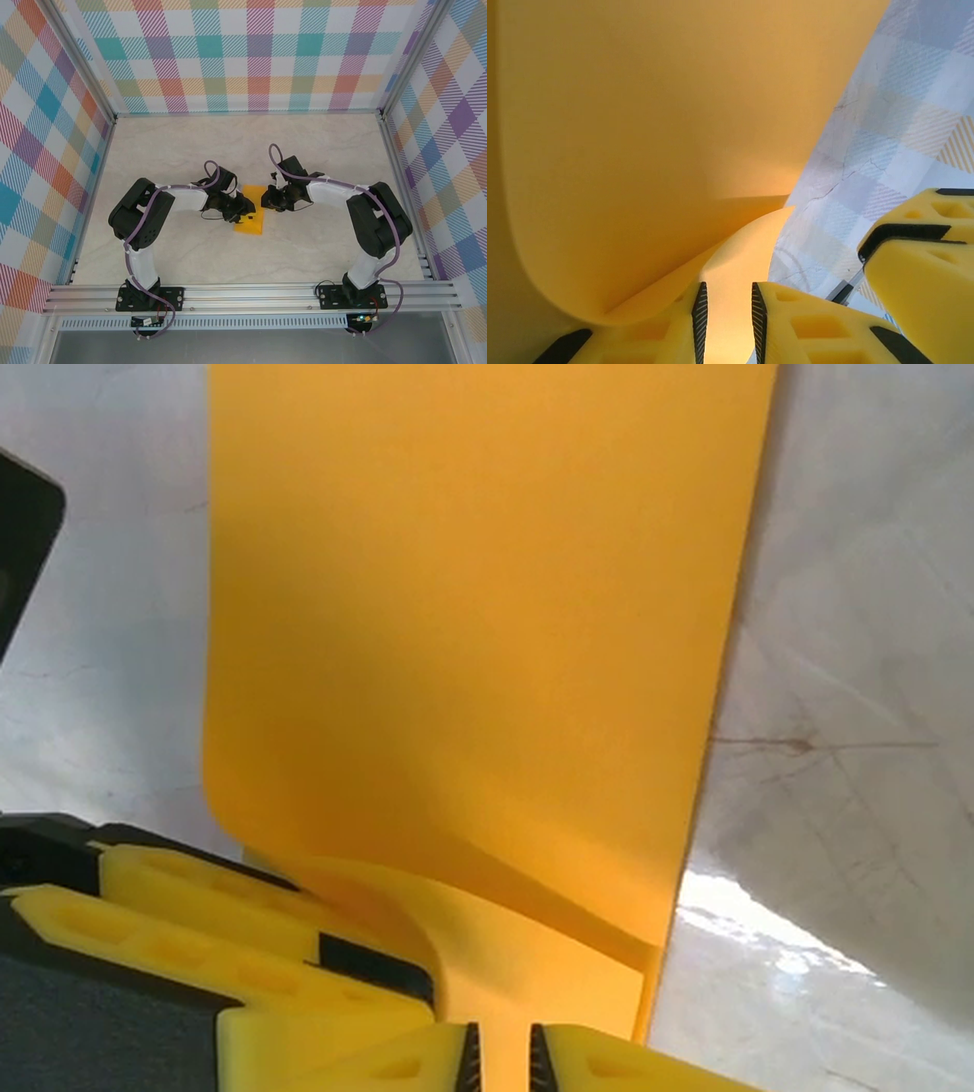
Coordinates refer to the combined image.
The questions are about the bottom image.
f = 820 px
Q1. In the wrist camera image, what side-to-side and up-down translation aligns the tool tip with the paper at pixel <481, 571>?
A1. left: 3 mm, up: 45 mm

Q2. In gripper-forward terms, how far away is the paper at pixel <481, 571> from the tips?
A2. 48 mm

